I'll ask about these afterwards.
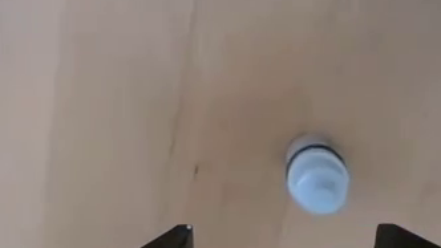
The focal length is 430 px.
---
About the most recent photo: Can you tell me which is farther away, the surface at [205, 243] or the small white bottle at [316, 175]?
The surface at [205, 243]
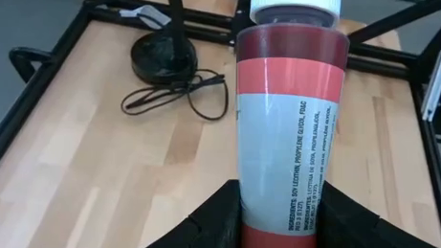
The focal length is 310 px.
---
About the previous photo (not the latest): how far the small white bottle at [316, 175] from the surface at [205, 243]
6.6 centimeters
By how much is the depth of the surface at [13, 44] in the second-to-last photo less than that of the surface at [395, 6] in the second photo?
215.5 centimeters
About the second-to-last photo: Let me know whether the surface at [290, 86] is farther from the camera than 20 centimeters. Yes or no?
No
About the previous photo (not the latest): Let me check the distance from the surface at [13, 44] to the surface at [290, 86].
10.2 centimeters
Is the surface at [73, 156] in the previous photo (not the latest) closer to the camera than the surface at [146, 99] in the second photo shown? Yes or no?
Yes
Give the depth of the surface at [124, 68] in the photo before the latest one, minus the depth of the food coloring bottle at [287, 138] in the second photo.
7.6 centimeters
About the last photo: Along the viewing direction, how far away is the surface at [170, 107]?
58.3 centimeters
